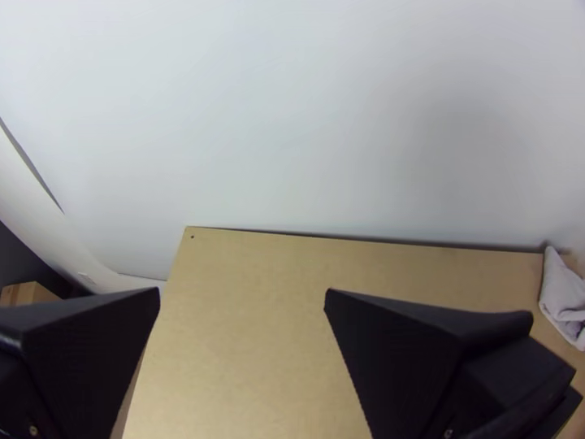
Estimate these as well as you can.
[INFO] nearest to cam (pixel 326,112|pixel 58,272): Pixel 326,112.
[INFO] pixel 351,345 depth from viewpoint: 8.9 cm.
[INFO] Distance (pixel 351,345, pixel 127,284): 112.6 cm.
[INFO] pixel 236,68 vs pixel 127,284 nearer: Pixel 236,68.
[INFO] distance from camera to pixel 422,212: 53.4 cm.
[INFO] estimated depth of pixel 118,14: 24.4 cm.
